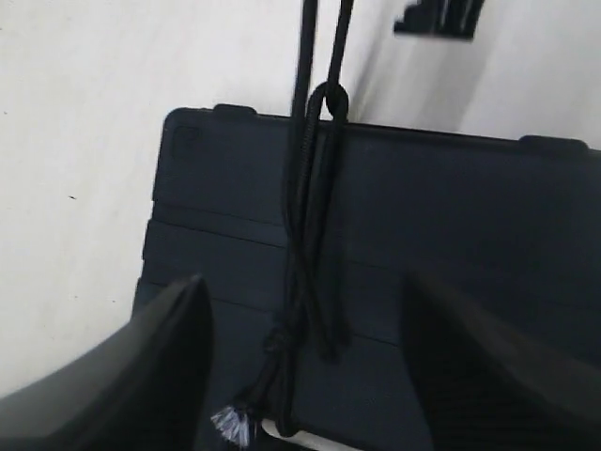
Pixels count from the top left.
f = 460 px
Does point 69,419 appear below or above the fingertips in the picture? below
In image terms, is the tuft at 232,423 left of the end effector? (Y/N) Y
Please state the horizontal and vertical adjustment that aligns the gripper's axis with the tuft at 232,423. left: 3.8 cm, then down: 12.7 cm
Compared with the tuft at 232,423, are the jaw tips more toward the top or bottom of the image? top
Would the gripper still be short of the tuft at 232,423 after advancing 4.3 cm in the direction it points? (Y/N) Y
